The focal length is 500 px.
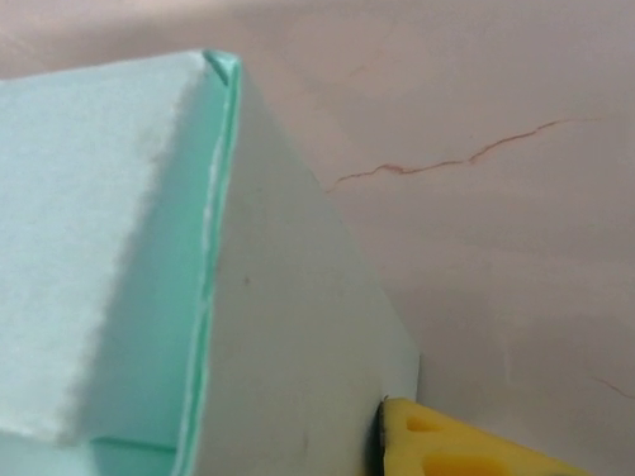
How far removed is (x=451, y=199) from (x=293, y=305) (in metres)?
0.085

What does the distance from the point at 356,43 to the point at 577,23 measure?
6.4 cm

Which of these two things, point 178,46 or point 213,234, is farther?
point 178,46

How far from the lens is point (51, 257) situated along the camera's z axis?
0.048 m

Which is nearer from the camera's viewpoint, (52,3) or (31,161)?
(31,161)

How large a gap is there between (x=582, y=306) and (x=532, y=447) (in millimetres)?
35

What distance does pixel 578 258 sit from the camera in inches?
4.62

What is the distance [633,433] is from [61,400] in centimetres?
11.5

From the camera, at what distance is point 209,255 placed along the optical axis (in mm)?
49

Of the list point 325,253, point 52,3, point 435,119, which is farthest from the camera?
point 52,3

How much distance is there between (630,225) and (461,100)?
55mm

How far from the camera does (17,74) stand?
0.238m

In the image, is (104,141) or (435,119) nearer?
(104,141)

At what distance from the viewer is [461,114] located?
13.9 cm

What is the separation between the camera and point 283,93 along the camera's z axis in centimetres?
16.8

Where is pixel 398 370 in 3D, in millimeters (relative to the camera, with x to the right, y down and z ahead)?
(18, 29, 106)

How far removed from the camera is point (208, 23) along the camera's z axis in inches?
7.50

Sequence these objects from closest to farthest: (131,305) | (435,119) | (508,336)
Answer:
(131,305) → (508,336) → (435,119)

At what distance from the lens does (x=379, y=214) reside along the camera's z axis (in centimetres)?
14.3

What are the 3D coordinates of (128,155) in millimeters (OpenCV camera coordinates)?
(-18, -8, 50)

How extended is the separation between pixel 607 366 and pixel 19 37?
277 millimetres

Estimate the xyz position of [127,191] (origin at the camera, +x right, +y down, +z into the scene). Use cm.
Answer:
(-1.8, -0.4, 4.8)

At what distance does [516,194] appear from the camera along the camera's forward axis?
0.417 feet
